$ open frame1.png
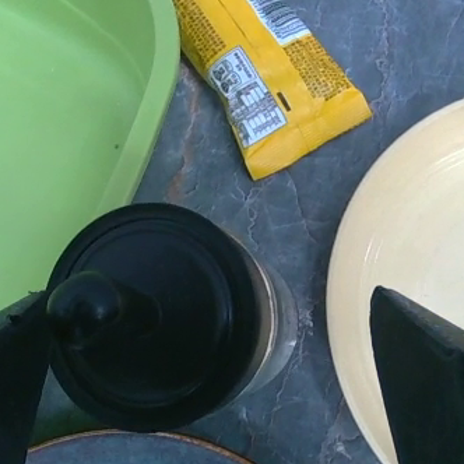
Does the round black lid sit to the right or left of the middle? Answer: left
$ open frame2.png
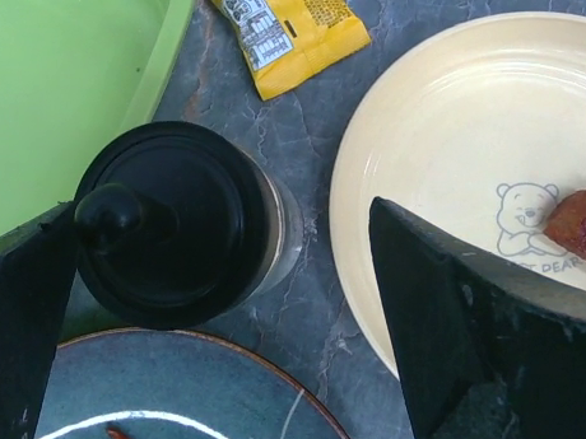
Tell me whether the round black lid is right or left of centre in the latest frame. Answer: left
